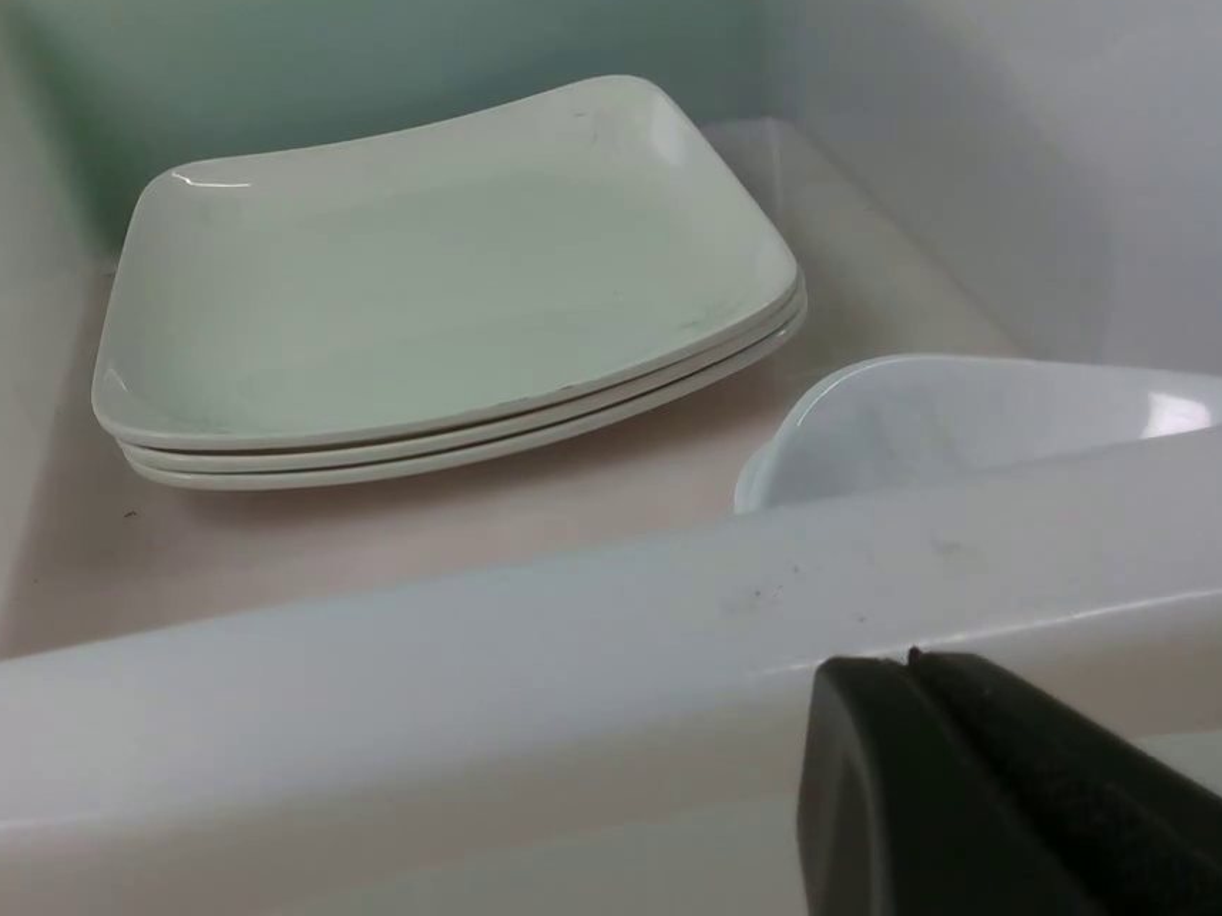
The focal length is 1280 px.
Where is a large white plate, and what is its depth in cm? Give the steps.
Position in the image: (422, 279)
Opposite edges: (101, 342), (755, 205)
Size in pixels = √((755 − 101)² + (342 − 205)²) = 668 px
Physical size ≈ 23.2 cm
Distance = focal length × physical size ÷ size in pixels = 1280 × 23.2 ÷ 668 = 44.5 cm
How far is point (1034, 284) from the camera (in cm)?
40.1
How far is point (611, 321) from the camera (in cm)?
44.0
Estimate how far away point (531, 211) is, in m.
0.517
